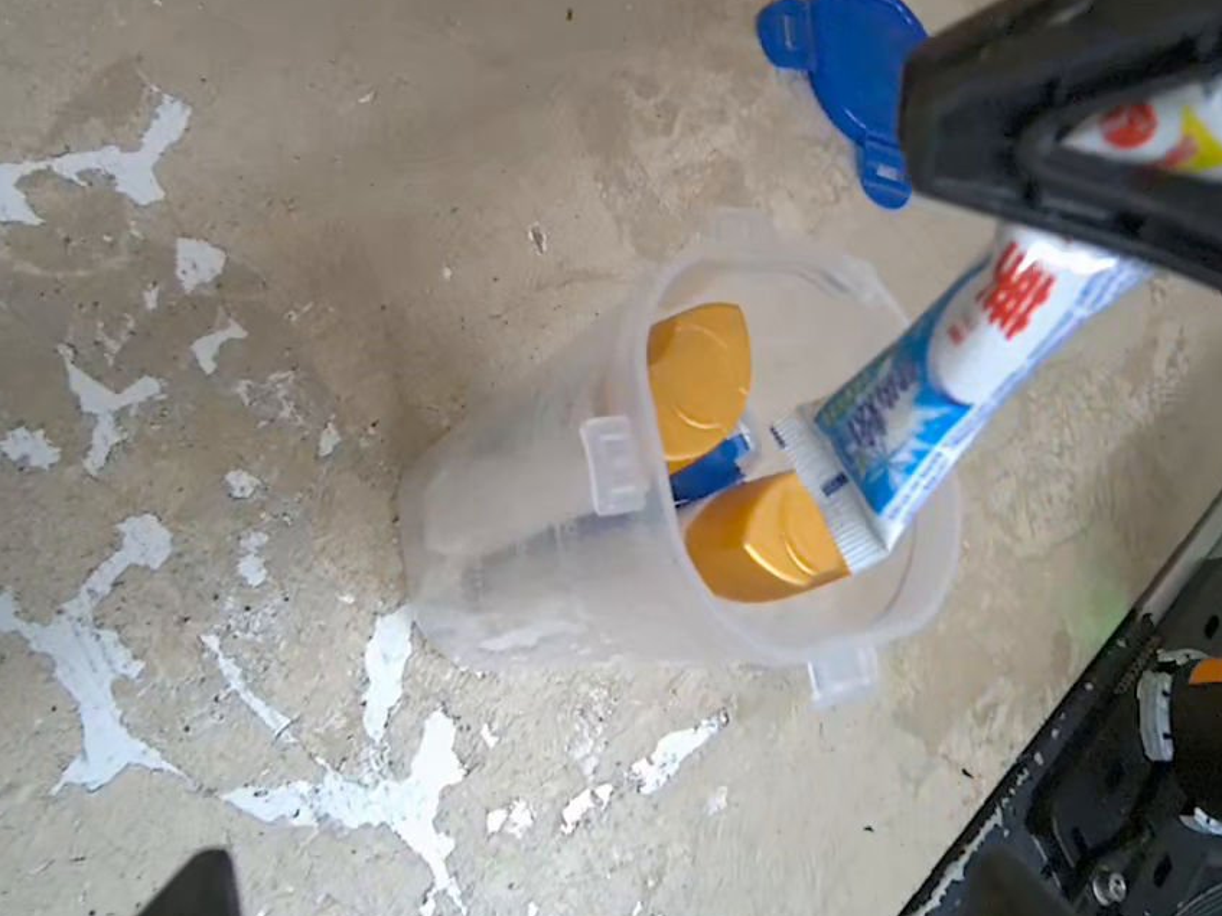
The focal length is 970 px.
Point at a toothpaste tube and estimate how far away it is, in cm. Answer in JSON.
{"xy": [876, 446], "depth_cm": 15.5}
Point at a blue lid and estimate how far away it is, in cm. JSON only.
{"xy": [847, 31], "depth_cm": 44.7}
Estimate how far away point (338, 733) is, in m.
0.258
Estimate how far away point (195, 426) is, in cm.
26.1
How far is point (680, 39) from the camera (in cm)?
39.9
